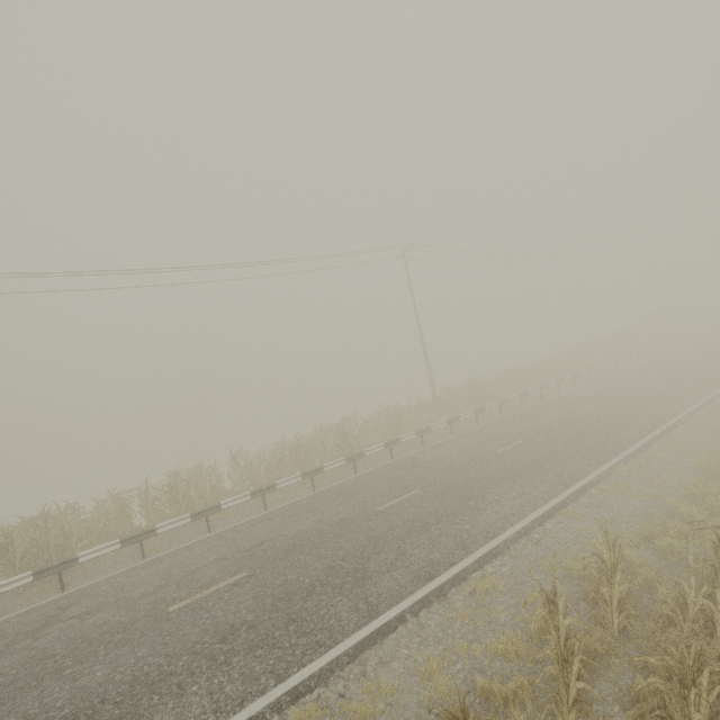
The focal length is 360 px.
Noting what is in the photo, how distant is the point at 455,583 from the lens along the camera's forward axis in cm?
763

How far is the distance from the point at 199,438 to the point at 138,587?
30.3 metres

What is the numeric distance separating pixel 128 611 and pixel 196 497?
554cm

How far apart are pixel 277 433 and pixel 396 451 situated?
17299mm

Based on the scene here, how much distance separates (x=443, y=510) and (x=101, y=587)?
9690 mm

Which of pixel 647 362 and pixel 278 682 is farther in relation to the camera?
pixel 647 362

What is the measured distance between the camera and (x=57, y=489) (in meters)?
26.4

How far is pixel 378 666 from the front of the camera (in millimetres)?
6059

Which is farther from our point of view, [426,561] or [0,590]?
[0,590]

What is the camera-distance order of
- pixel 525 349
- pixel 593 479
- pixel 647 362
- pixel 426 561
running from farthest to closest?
pixel 525 349 > pixel 647 362 > pixel 593 479 > pixel 426 561

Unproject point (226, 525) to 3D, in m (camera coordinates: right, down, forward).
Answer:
(-4.74, 5.89, 12.79)

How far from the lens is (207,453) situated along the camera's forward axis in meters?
29.1

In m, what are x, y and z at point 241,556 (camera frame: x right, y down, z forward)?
(-3.29, 5.44, 9.98)

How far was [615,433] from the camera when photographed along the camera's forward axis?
14141 millimetres

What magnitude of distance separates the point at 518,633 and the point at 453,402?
15820mm

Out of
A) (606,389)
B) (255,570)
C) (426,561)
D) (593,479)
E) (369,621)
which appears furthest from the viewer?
(606,389)

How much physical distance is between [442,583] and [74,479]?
108ft

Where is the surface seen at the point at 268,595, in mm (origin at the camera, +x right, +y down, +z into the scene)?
(-2049, 5268, 8047)

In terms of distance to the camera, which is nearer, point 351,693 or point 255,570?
point 351,693

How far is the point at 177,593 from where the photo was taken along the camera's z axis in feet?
28.8

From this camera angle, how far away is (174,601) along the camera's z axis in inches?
333

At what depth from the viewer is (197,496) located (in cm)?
1390

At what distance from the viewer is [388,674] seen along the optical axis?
5.89m
